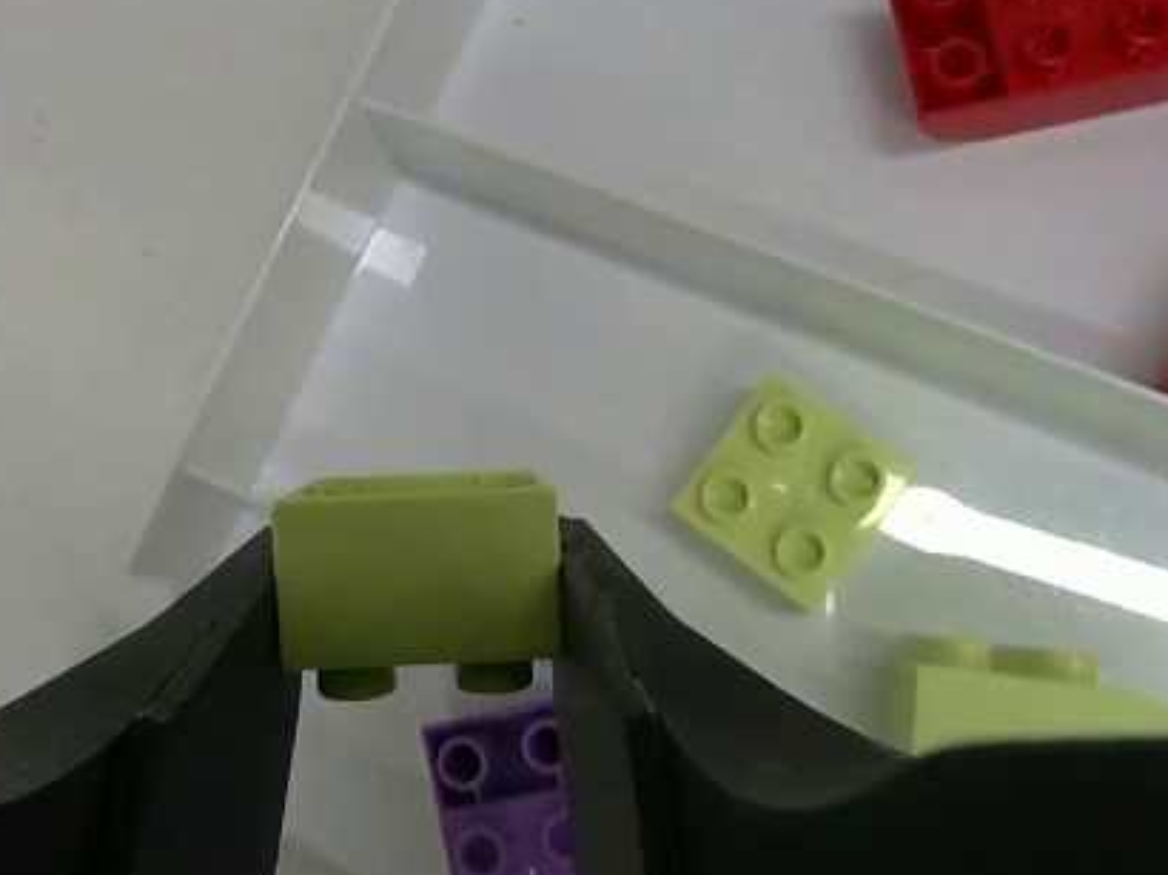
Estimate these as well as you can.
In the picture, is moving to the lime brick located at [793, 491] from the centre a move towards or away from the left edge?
Away from.
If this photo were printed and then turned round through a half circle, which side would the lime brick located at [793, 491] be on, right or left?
Left.
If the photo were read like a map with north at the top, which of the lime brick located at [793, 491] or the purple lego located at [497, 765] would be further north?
The lime brick.
